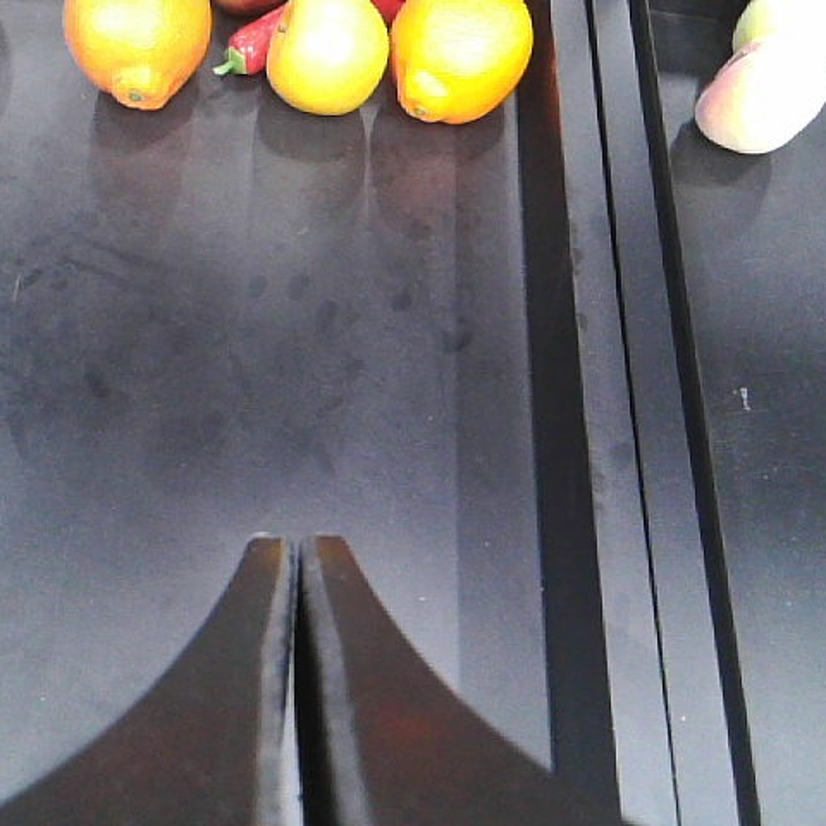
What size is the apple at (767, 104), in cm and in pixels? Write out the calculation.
True size ≈ 6.8 cm
Endpoints: (721, 68), (799, 129)
Size in the image = √((799 − 721)² + (129 − 68)²) = 99 px
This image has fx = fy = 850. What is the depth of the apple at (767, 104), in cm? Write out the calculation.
Distance from the camera = focal length × true size / size in the image = 850 × 6.8 / 99 = 58.4 cm
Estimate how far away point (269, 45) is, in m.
0.59
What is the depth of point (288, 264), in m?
0.54
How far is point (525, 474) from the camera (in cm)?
48.7
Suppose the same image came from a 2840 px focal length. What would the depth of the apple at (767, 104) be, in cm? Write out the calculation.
Distance from the camera = focal length × true size / size in the image = 2840 × 6.8 / 99 = 195.1 cm
